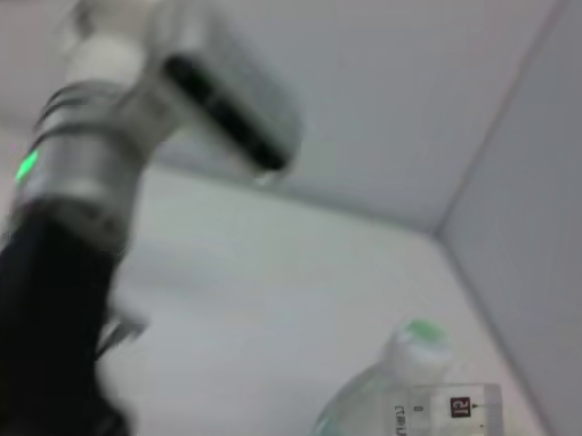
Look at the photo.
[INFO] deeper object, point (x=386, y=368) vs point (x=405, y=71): point (x=405, y=71)
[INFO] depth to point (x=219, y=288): 63.8 centimetres
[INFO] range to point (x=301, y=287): 68.9 centimetres
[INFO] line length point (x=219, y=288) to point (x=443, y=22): 38.3 centimetres
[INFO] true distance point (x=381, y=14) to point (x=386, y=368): 50.2 centimetres
